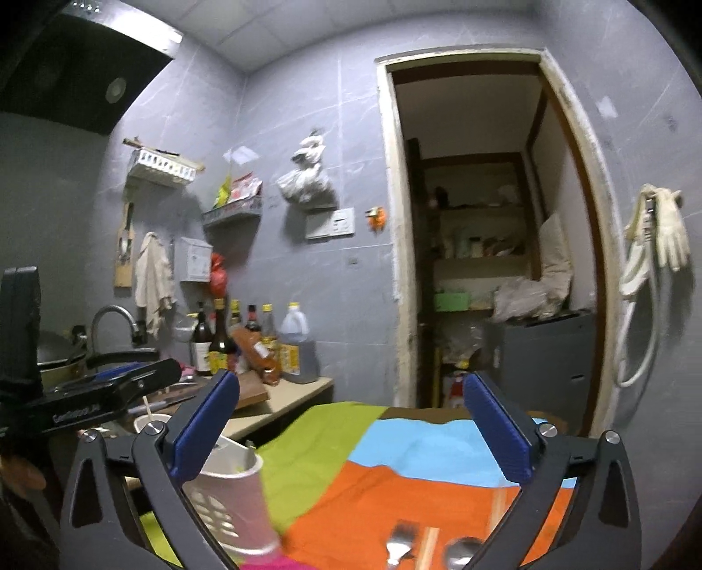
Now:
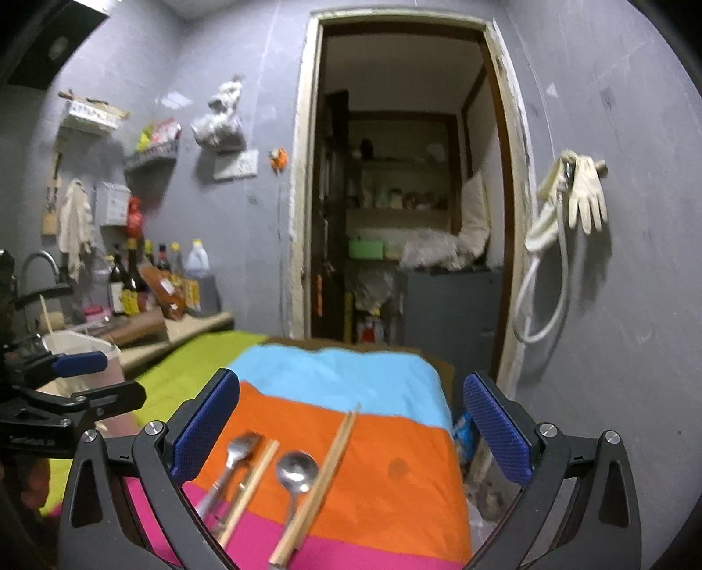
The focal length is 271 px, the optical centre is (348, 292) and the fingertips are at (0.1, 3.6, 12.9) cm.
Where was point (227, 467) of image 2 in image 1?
[391, 564]
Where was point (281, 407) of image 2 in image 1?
[428, 490]
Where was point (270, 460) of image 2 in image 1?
[434, 549]
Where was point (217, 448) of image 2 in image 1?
[370, 543]
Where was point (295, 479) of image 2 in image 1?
[463, 563]
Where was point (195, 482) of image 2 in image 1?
out of view
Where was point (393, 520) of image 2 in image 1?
out of view
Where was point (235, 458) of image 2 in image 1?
[399, 555]
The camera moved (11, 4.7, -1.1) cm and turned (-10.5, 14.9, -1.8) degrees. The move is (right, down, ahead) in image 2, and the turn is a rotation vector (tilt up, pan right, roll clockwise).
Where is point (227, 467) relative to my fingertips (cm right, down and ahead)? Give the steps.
In image 1: (391, 564)
Lens distortion: too large to triangulate
Depth by eye ≈ 21.5 cm
Right of the camera ≈ -12.4 cm
Down from the camera ≈ 18.0 cm
Offset = (right, down, depth) - fingertips = (-12.4, 18.0, 21.5) - (0.1, 3.6, 12.9) = (-12.5, 14.4, 8.6) cm
Is that point where the fingertips would close? no
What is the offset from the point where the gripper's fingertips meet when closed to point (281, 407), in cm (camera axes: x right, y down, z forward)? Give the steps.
In image 1: (428, 490)
Lens distortion: too large to triangulate
Depth by eye ≈ 34.3 cm
Right of the camera ≈ -9.2 cm
Down from the camera ≈ 15.8 cm
Offset = (right, down, depth) - fingertips = (-9.2, 15.8, 34.3) - (0.1, 3.6, 12.9) = (-9.3, 12.2, 21.4) cm
Is that point where the fingertips would close? no
